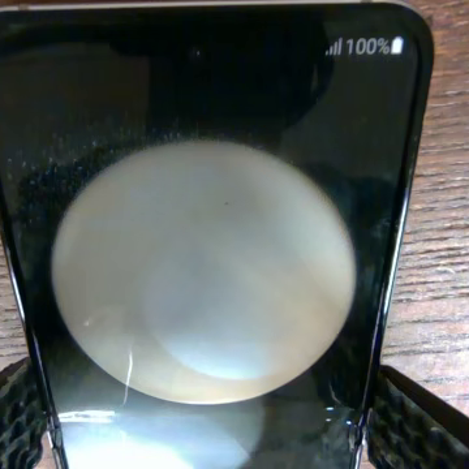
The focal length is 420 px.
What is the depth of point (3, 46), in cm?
6.6
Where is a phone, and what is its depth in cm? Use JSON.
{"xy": [113, 85], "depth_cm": 6.7}
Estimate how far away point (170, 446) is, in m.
0.091
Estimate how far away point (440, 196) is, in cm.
8.0
